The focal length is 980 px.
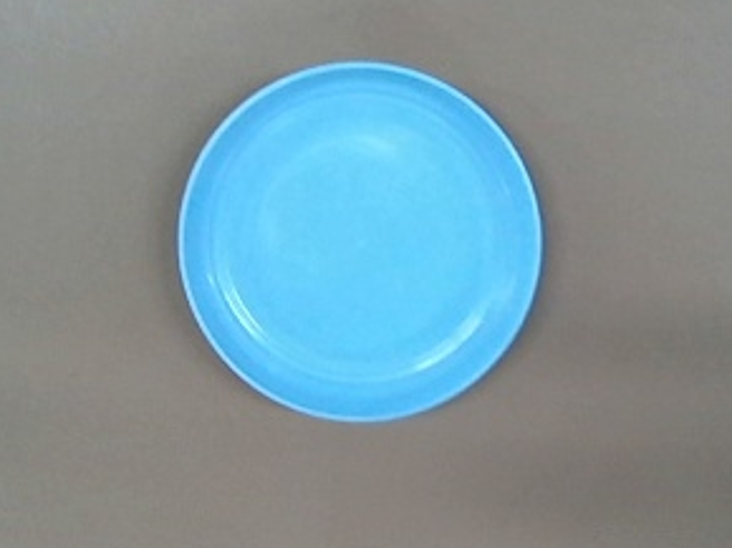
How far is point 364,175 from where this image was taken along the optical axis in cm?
54.9

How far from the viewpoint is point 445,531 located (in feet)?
1.95

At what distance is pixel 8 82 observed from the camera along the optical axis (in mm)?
549

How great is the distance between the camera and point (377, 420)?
21.97 inches

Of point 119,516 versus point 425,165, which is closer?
point 425,165

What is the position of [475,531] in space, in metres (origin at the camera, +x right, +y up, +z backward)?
(0.068, -0.160, -0.593)

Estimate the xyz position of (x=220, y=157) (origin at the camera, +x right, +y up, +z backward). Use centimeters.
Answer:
(-7.8, 6.2, -53.9)

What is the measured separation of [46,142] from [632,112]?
12.85 inches

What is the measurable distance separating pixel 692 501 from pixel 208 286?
32.1 centimetres

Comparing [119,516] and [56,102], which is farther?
[119,516]

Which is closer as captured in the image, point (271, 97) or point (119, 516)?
point (271, 97)

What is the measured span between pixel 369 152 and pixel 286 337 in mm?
115

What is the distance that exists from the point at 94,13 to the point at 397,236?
203 millimetres

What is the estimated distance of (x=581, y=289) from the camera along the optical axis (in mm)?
565

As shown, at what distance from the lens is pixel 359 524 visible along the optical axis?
0.59m

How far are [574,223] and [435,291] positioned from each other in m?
0.09

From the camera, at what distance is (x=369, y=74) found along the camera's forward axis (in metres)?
0.53

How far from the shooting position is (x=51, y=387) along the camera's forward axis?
580 millimetres

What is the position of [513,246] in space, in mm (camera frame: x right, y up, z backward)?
(83, 15, -548)

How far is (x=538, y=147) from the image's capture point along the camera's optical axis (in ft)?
1.81

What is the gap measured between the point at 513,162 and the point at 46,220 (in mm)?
264
